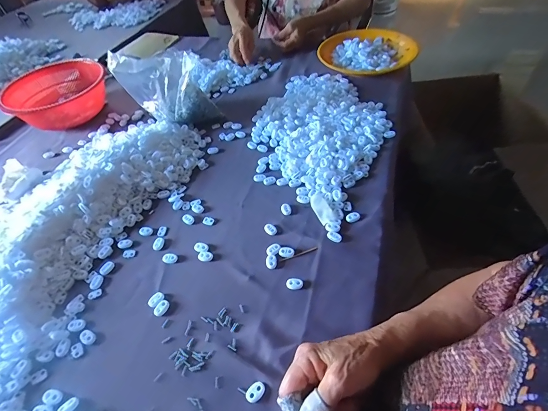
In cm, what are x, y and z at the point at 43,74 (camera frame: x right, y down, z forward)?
(-57.2, -32.7, 79.3)

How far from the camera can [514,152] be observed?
858 mm

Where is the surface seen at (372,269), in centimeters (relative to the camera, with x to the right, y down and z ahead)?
(13.9, 9.0, 44.8)

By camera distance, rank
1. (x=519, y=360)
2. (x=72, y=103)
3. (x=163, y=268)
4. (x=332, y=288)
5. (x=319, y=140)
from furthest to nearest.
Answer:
1. (x=72, y=103)
2. (x=319, y=140)
3. (x=163, y=268)
4. (x=332, y=288)
5. (x=519, y=360)

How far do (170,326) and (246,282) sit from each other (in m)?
0.114

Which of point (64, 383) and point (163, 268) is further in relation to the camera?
point (163, 268)

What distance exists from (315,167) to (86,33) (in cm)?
106.5

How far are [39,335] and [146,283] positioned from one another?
0.142 m

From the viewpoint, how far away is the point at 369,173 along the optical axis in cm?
57.3

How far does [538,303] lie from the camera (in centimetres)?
23.6

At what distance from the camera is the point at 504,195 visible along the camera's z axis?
2.120 feet

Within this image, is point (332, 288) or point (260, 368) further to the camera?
point (332, 288)

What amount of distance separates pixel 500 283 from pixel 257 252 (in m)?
0.302

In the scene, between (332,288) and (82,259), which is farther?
(82,259)

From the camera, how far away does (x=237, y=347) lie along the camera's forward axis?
39.6 cm

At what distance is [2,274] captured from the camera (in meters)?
0.449

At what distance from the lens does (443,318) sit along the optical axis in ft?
1.122

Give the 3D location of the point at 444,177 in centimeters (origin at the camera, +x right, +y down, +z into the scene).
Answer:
(38.8, -6.3, 72.6)

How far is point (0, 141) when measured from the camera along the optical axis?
29.46 inches

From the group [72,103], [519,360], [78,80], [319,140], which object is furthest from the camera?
[78,80]

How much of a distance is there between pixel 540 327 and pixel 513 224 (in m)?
0.513

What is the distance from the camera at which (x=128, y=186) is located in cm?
57.2

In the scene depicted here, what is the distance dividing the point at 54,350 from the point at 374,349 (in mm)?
394
